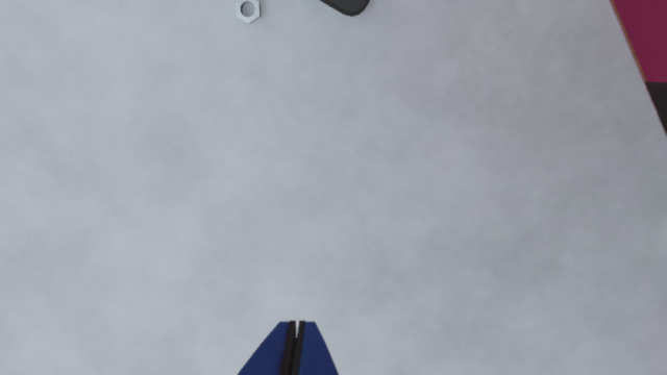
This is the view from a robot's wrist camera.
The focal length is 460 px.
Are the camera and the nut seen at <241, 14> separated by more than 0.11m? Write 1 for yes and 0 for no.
1
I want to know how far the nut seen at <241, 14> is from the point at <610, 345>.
approximately 0.326m
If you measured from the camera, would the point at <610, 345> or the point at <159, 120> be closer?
the point at <159, 120>
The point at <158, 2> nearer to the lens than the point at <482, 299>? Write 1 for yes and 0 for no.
1
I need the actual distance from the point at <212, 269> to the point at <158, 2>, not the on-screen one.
approximately 0.165m
